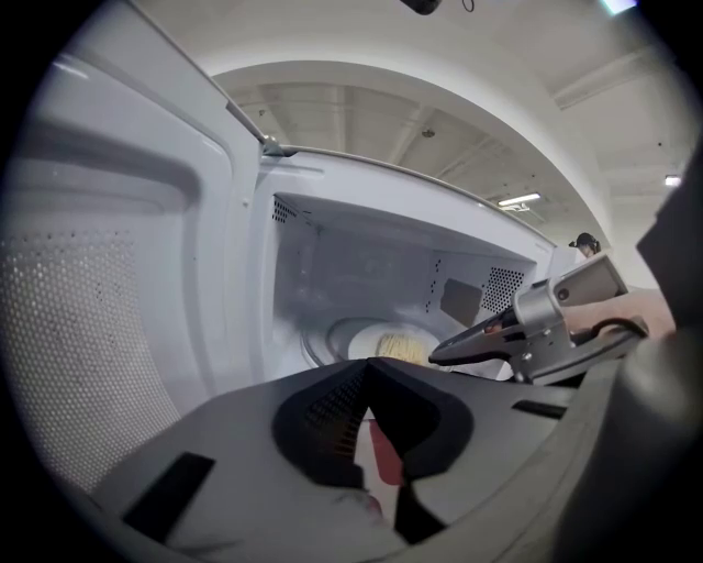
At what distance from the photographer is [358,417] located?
9.0cm

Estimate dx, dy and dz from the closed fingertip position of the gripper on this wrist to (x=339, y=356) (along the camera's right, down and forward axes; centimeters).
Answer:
(-3.5, 5.4, 10.1)

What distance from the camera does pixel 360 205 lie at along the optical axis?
10.7cm

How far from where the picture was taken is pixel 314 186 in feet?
0.33

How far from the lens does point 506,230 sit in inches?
4.90

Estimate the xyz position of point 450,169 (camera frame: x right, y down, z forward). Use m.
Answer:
(1.959, -2.325, 2.939)

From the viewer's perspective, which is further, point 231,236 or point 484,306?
point 484,306

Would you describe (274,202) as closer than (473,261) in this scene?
Yes

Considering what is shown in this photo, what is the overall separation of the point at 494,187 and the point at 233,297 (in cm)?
476.4

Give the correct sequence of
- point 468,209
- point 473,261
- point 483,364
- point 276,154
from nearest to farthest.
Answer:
point 276,154, point 468,209, point 483,364, point 473,261

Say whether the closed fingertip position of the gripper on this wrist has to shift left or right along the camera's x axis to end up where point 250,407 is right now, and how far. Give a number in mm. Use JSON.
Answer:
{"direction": "left", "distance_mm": 51}

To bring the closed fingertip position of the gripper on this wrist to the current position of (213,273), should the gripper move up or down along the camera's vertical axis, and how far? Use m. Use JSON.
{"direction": "up", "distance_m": 0.056}

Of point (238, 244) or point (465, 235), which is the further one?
point (465, 235)

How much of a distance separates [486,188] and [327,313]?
15.332 feet

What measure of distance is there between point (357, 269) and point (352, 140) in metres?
3.59

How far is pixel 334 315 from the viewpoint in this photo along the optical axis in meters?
0.34

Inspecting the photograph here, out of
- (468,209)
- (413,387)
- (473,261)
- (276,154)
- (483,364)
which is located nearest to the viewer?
(413,387)

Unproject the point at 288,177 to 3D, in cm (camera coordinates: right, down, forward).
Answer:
(-4.8, -6.8, 9.7)

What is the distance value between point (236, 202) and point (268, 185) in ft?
0.10

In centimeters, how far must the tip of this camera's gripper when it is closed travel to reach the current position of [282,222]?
12.5

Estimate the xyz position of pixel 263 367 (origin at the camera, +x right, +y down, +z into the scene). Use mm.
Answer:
(-87, 82, 127)

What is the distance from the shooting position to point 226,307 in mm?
83

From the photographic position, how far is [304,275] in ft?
1.10

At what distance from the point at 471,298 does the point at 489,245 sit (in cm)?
15.0

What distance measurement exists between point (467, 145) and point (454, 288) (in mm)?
3310

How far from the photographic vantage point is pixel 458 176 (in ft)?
10.13

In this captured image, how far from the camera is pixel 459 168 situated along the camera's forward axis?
9.205 ft
